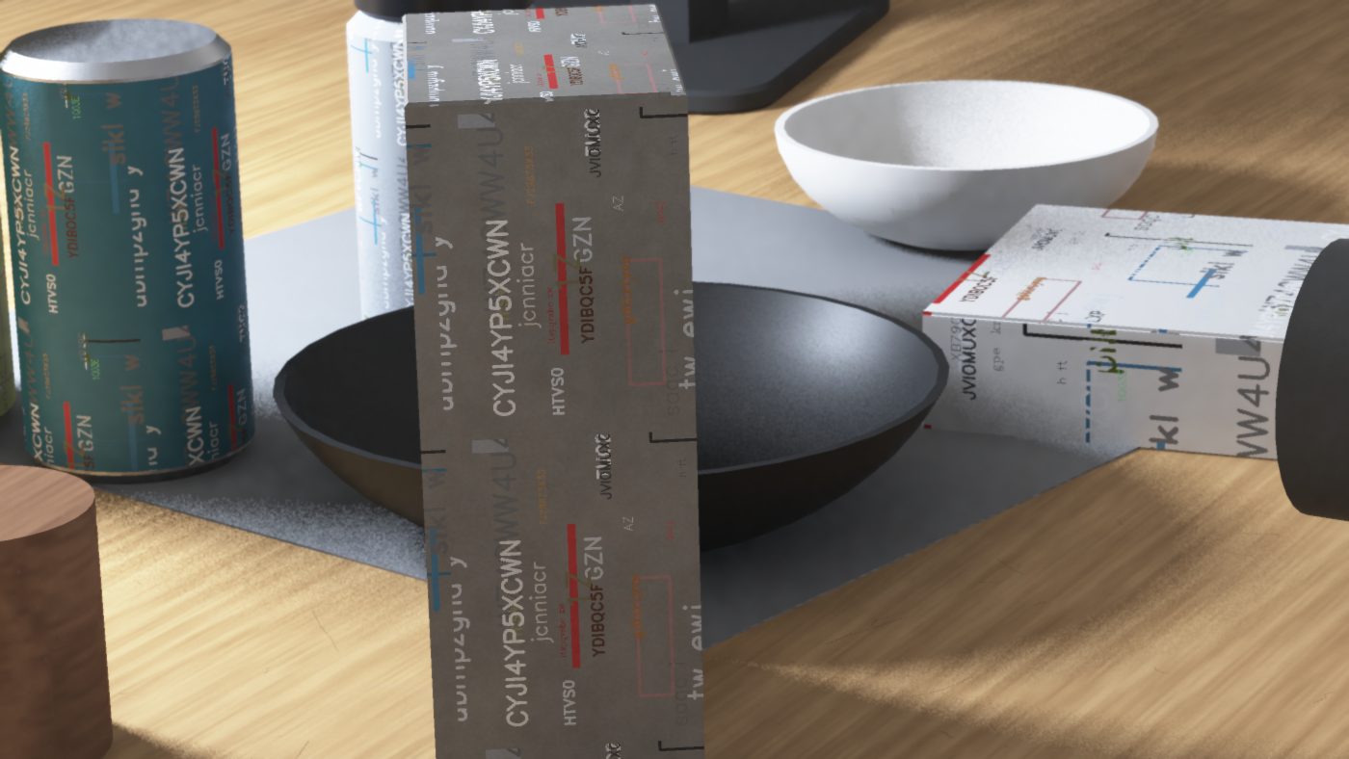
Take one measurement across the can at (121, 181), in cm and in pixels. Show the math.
Physical size ≈ 13.3 cm
Endpoints: (111, 19), (140, 482)
Size in the image = √((140 − 111)² + (482 − 19)²) = 464 px
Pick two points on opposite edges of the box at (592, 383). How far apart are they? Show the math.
Physical size ≈ 6.0 cm
Endpoints: (418, 389), (694, 380)
Size in the image = √((694 − 418)² + (389 − 380)²) = 276 px
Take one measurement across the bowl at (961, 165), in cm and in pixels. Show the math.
Physical size ≈ 12.0 cm
Endpoints: (786, 165), (1145, 165)
Size in the image = 1145 − 786 = 359 px
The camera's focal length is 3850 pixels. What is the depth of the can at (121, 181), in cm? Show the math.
Depth = focal length × physical size / size in the image = 3850 × 13.3 / 464 = 110.4 cm
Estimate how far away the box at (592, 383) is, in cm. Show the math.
Depth = focal length × physical size / size in the image = 3850 × 6.0 / 276 = 83.7 cm
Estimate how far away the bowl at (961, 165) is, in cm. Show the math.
Depth = focal length × physical size / size in the image = 3850 × 12.0 / 359 = 128.7 cm
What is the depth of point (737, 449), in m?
1.091
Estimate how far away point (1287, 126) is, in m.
1.462
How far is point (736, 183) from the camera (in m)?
1.401
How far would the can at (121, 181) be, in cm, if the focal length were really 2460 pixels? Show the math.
Depth = focal length × physical size / size in the image = 2460 × 13.3 / 464 = 70.5 cm
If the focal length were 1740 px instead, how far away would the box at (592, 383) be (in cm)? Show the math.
Depth = focal length × physical size / size in the image = 1740 × 6.0 / 276 = 37.8 cm
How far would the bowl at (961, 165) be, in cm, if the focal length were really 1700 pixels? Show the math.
Depth = focal length × physical size / size in the image = 1700 × 12.0 / 359 = 56.8 cm
